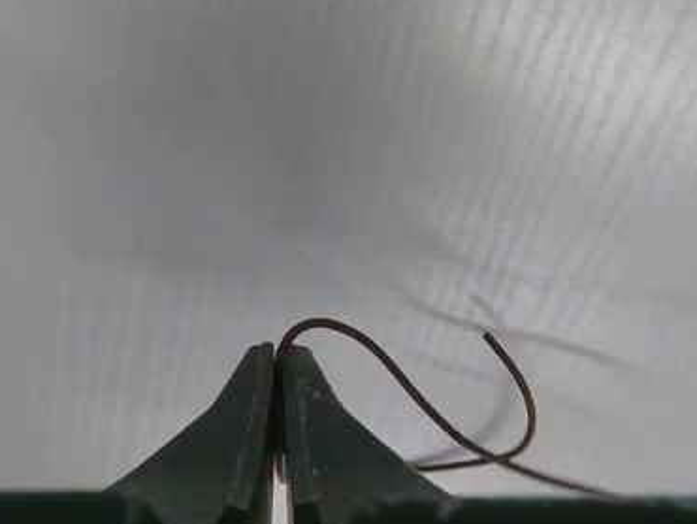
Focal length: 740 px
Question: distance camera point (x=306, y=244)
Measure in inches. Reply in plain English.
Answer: 6.6 inches.

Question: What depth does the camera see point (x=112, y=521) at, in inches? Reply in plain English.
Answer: Roughly 1.2 inches.

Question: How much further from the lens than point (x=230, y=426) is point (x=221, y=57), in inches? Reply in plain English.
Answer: Looks like 2.2 inches.

